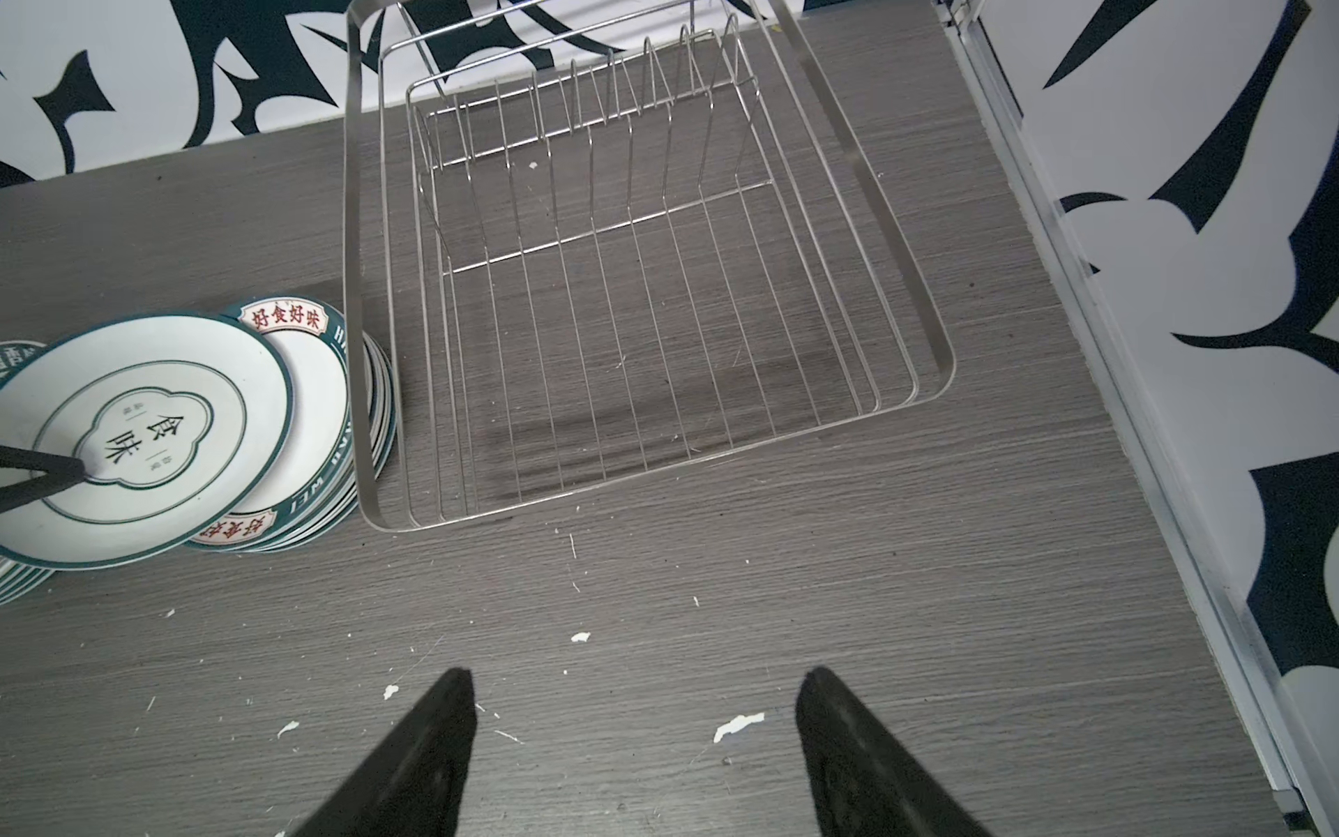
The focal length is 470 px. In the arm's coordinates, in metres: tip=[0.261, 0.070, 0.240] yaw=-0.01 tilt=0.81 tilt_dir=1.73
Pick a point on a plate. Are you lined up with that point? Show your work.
Plate: at (160, 396)
Going straight down, the gripper lands at: (694, 623)
Offset right in the picture ≈ -0.388 m
Offset up in the picture ≈ 0.150 m
Picture right, in the arm's axes = (cos(yaw), sin(yaw)) = (cos(-0.01), sin(-0.01)) = (1.000, -0.010)
Picture up, in the arm's axes = (-sin(yaw), cos(yaw)) = (0.010, 1.000)
Move = offset right × picture right + offset up × picture up = -0.388 × (1.000, -0.010) + 0.150 × (0.010, 1.000) = (-0.387, 0.154) m
Goal = tip + move = (0.261, 0.070) + (-0.387, 0.154) = (-0.126, 0.224) m
Distance to move = √((-0.387)² + 0.154²) = 0.417 m
Lined up (within 0.02 m)? 0.417 ≥ 0.02, so no
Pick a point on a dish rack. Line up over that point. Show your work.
Dish rack: at (625, 289)
Going straight down, the gripper lands at: (694, 623)
Offset right in the picture ≈ -0.047 m
Offset up in the picture ≈ 0.243 m
Picture right, in the arm's axes = (cos(yaw), sin(yaw)) = (cos(-0.01), sin(-0.01)) = (1.000, -0.010)
Picture up, in the arm's axes = (-sin(yaw), cos(yaw)) = (0.010, 1.000)
Move = offset right × picture right + offset up × picture up = -0.047 × (1.000, -0.010) + 0.243 × (0.010, 1.000) = (-0.045, 0.243) m
Goal = tip + move = (0.261, 0.070) + (-0.045, 0.243) = (0.216, 0.313) m
Distance to move = √((-0.045)² + 0.243²) = 0.247 m
Lined up to begin with (within 0.02 m)? 0.247 ≥ 0.02, so no
